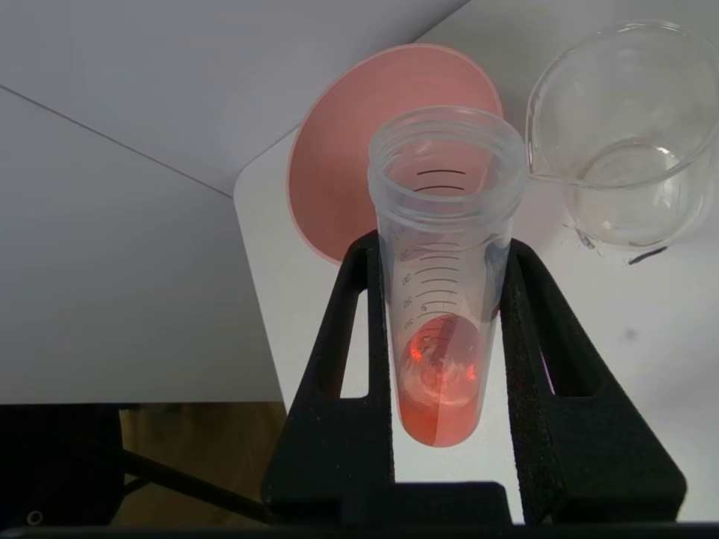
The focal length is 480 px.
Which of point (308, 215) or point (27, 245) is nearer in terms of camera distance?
point (308, 215)

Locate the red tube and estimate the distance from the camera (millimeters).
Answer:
(440,299), 109 millimeters

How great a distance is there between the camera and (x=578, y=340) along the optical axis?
87mm

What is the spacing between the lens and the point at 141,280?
1.809ft

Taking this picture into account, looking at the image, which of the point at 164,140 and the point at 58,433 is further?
the point at 58,433

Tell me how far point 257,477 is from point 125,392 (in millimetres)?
690

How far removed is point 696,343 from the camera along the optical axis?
250 millimetres

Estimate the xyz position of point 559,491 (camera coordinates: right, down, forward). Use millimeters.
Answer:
(27, 30, 64)

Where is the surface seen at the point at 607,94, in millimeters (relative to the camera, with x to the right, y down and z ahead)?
(130, -92, 242)

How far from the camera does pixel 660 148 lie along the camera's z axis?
0.914 feet

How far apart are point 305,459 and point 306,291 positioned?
332 millimetres

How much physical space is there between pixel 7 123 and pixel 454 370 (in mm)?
373

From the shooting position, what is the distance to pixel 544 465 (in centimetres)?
7.1

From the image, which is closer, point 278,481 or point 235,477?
point 278,481

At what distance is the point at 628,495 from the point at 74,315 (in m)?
0.601

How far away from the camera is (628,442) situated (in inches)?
2.64

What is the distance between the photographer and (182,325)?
0.660 metres

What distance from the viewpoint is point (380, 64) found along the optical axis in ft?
1.059
